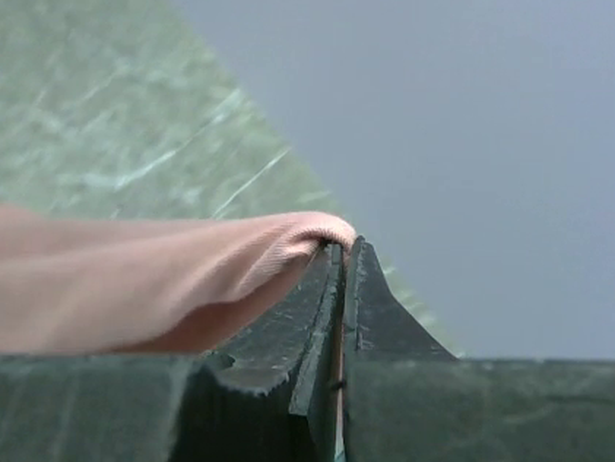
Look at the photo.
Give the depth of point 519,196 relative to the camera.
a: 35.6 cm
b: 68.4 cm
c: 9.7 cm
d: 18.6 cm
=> b
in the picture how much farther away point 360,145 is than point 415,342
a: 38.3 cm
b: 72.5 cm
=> b
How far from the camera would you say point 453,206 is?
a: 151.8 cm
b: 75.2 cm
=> b
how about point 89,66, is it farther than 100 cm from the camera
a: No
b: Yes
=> a
